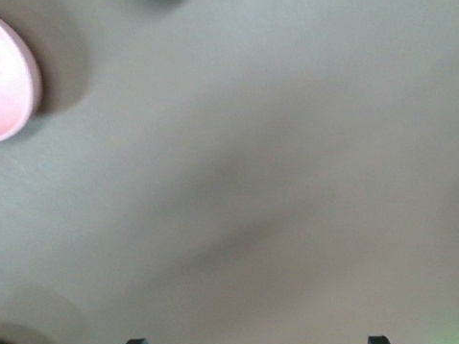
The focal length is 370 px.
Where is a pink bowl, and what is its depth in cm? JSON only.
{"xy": [8, 77], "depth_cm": 38.9}
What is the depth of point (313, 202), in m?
0.46
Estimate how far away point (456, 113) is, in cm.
42.4
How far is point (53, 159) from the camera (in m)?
0.43
